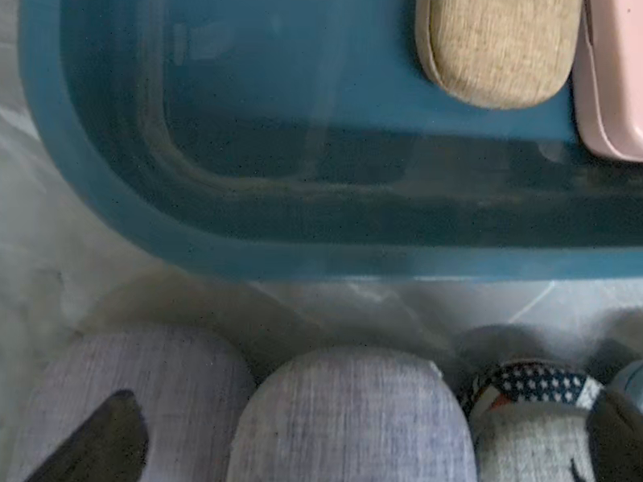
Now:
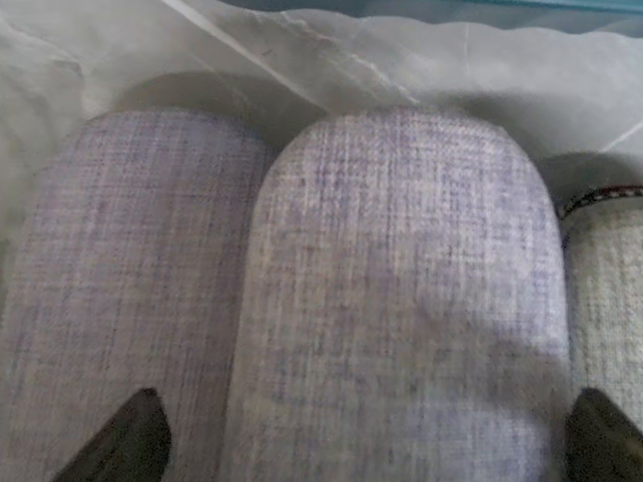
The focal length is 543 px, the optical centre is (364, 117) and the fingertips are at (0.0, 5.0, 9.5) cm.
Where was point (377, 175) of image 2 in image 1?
[335, 426]
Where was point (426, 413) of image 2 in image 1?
out of view
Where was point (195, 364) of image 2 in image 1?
out of view
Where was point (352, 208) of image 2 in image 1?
[315, 457]
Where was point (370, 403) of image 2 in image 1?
out of view
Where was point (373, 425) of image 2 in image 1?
out of view
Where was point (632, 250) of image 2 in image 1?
[525, 459]
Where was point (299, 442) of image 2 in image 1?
out of view
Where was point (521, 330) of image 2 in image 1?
out of view
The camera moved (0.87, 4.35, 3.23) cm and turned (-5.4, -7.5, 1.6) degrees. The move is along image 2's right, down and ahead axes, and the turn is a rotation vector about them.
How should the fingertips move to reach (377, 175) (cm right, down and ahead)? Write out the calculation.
Same point in image 1: (335, 426)
Lens distortion: small, but non-square pixels can throw off triangulation
Depth by eye ~ 9.5 cm
Right of the camera = (x - centre x) * depth / focal length = (377 - 364) * 9.5 / 543 = 0.2 cm
Down from the camera = (y - centre y) * depth / focal length = (175 - 117) * 9.5 / 543 = 1.0 cm
From the fingertips = (right, down, depth) - fingertips = (0.2, 1.0, 9.5) - (0.0, 5.0, 9.5) = (0.2, -4.0, 0.0) cm
Between the fingers? no
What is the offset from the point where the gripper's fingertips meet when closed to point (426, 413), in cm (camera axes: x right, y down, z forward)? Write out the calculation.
Same point in image 1: out of view, so can't triangulate
Depth by eye ~ 8.5 cm
Right of the camera ~ 1.0 cm
Down from the camera ~ 4.3 cm
From the fingertips = (right, down, depth) - fingertips = (1.0, 4.3, 8.5) - (0.0, 5.0, 9.5) = (1.0, -0.7, -1.0) cm
Between the fingers? maybe
